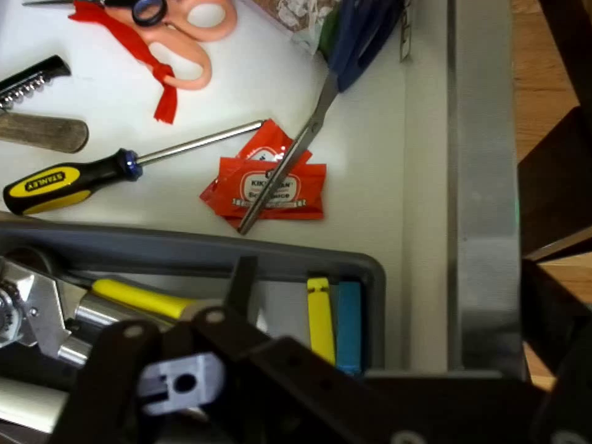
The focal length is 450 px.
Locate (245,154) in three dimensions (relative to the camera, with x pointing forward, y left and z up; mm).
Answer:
(326, 36, 49)

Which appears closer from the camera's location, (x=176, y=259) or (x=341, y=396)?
(x=341, y=396)

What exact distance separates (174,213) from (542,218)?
1.305ft

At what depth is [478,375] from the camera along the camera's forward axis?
9.8 centimetres

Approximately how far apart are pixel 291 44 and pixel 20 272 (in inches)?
9.64

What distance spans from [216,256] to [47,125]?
0.605 feet

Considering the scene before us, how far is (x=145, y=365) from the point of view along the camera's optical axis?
0.097 meters

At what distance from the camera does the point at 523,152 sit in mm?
1087

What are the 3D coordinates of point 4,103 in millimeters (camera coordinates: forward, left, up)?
(354, 229, 93)

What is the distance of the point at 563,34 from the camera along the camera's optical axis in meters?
0.366

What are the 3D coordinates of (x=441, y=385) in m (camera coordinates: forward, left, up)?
(0.094, -0.030, -0.034)

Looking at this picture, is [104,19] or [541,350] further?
[104,19]

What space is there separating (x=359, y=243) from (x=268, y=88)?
0.445ft

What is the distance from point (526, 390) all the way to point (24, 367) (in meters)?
0.301

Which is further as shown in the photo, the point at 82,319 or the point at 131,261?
the point at 131,261

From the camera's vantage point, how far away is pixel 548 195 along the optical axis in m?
0.475

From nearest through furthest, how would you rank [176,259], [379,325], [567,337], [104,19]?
[567,337], [379,325], [176,259], [104,19]

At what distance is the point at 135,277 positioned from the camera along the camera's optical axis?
31.2 cm

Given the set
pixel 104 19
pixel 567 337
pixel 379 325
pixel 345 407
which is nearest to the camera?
pixel 345 407

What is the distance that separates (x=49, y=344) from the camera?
0.890 ft

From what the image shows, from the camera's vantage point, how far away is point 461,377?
0.316 feet

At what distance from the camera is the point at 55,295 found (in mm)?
272

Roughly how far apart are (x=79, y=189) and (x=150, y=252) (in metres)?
0.079
